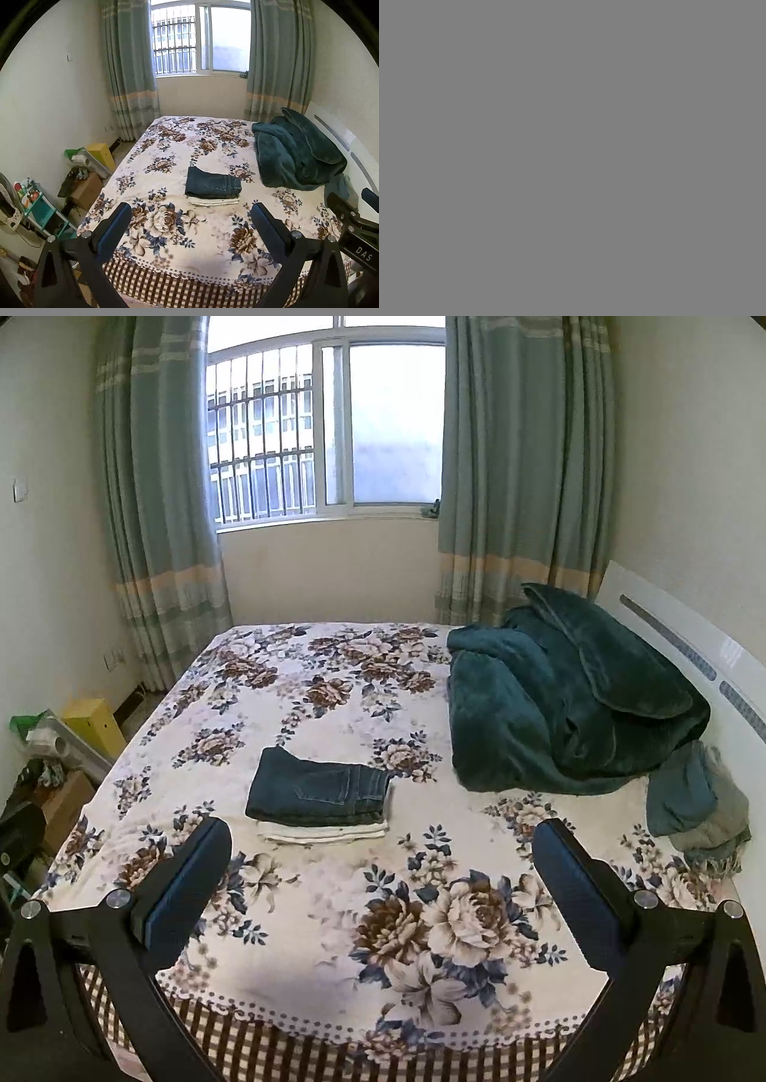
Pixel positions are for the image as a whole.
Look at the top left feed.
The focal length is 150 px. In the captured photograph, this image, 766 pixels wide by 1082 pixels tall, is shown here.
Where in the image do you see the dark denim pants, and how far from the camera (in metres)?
[212, 184], 0.769 metres

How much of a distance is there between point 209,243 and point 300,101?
1847mm

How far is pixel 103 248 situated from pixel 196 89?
1862 millimetres

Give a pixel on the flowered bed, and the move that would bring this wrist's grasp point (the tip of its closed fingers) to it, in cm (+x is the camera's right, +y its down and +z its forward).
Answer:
(171, 227), offset (-9.7, 31.0, 51.1)

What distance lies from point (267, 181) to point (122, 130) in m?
2.07

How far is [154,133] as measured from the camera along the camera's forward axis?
138.5 cm

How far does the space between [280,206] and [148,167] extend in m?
0.93

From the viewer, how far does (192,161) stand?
41.08 inches

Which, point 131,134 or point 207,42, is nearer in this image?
point 207,42

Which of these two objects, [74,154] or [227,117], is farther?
[227,117]

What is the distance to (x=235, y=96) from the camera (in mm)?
1620

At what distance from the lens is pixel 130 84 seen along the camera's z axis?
1.60 meters

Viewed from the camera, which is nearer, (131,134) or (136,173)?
(136,173)

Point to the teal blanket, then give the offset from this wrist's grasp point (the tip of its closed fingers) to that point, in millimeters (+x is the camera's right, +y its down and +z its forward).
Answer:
(296, 152), offset (742, -76, 674)

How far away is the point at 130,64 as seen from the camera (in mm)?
1429

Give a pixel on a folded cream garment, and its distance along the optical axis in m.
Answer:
[213, 202], 0.735 m

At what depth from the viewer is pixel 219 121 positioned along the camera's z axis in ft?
5.04

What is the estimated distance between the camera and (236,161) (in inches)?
40.57

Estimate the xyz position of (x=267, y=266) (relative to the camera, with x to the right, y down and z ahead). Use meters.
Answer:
(0.355, 0.507, 0.449)

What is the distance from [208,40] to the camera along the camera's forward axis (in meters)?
1.31

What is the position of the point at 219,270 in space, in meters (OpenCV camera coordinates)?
(0.123, 0.486, 0.467)
